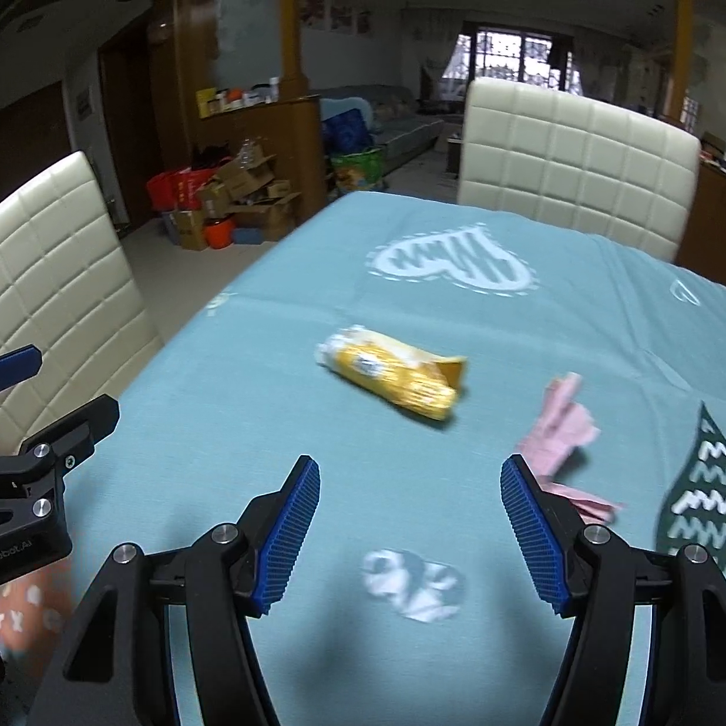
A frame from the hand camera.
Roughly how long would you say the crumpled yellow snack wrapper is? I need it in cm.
9.5 centimetres.

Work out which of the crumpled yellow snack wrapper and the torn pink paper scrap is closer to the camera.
The torn pink paper scrap.

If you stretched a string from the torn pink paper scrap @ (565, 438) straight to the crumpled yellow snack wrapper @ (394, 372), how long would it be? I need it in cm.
10.8 centimetres.

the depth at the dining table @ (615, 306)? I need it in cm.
31.6 centimetres.

